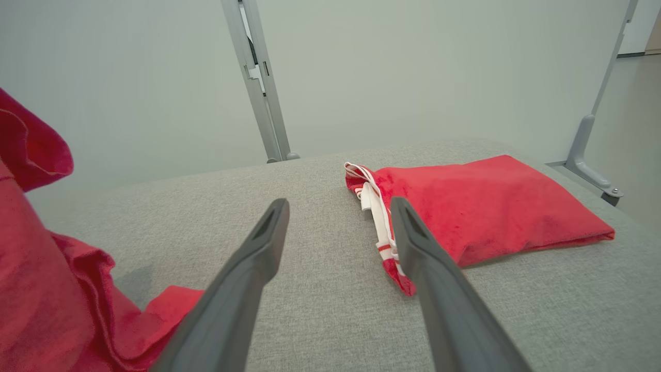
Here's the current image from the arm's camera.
**Question:** Depth reading at pixel (585,79)? Roughly is fine.
**Answer:** Around 70 cm.

**Question:** How far back from the lens is pixel (137,16)? Roughly is fine.
**Answer:** Around 58 cm.

**Question:** From the camera's point of view, is pixel (421,138) more than 100 cm away?
**Answer:** No.

**Question:** Next, the distance between pixel (494,352) and pixel (195,108). Roughly is fine.
**Answer:** Around 80 cm.

